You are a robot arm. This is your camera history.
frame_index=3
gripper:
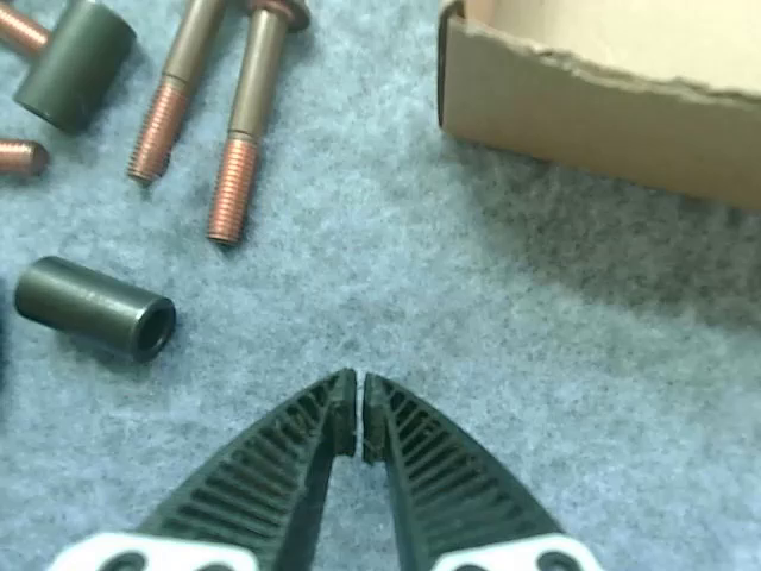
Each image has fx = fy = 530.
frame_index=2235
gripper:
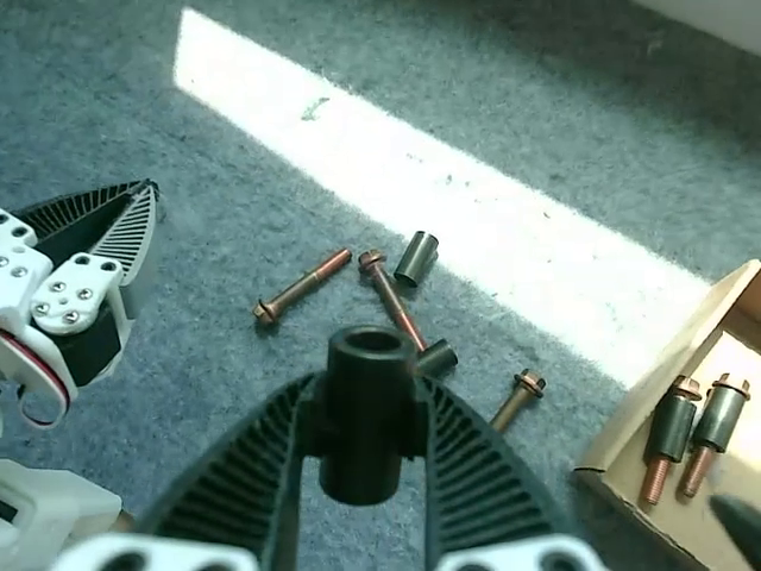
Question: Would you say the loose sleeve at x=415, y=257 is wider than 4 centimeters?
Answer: No.

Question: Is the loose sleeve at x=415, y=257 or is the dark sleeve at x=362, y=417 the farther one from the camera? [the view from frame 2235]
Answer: The loose sleeve.

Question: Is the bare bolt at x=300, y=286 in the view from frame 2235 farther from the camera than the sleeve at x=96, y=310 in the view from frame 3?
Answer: Yes.

